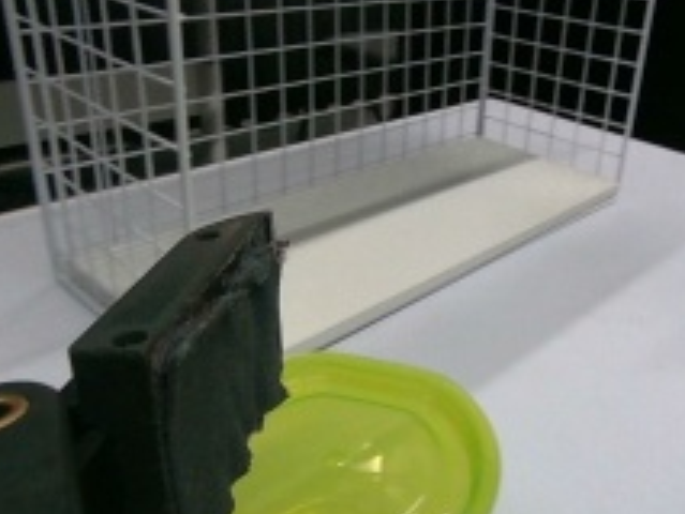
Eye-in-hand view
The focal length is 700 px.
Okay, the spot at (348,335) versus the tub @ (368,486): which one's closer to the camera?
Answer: the tub @ (368,486)
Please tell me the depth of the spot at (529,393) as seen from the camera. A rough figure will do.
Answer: 35 cm
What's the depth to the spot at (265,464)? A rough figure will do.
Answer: 22 cm
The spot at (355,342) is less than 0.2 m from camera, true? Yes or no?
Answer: no
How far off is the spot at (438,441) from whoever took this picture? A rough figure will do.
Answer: 23 cm
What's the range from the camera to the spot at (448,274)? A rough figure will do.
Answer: 44 cm
